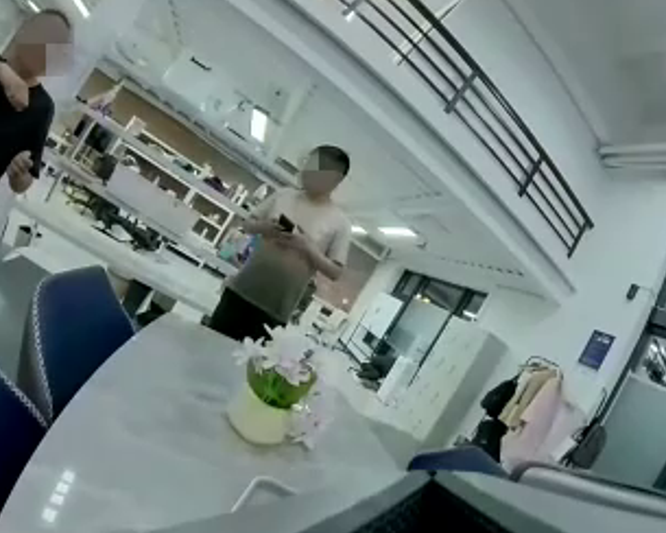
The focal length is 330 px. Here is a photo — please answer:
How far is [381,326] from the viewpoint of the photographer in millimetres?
6097

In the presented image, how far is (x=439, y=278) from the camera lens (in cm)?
591.7

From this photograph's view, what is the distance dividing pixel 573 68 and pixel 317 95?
3.171m

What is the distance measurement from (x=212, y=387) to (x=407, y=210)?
4125 mm

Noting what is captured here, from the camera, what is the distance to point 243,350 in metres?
0.625

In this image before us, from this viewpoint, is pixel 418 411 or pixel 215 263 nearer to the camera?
pixel 215 263

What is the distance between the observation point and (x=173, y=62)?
2.250 m

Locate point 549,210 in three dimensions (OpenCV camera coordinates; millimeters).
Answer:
(2652, -794, 3585)

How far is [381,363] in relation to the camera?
5.577 m

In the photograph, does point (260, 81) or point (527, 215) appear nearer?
point (527, 215)

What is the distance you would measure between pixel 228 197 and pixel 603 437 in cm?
386.8

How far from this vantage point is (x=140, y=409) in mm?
498

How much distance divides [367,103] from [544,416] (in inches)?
132.56

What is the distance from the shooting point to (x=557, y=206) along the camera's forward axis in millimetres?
3613

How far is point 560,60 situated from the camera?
127.09 inches

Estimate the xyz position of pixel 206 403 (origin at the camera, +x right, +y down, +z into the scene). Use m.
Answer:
(-0.260, 0.259, 0.629)

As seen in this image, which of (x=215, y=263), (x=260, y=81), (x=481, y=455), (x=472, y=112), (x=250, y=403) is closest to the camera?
(x=250, y=403)

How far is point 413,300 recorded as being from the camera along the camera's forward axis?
6054mm

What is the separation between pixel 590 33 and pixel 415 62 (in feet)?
7.764

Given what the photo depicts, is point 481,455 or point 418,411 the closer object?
point 481,455

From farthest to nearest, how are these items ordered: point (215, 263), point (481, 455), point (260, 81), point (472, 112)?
1. point (260, 81)
2. point (472, 112)
3. point (215, 263)
4. point (481, 455)

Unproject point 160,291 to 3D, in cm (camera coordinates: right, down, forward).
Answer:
(-145.7, 17.9, 279.3)

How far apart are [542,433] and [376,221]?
408.0 cm
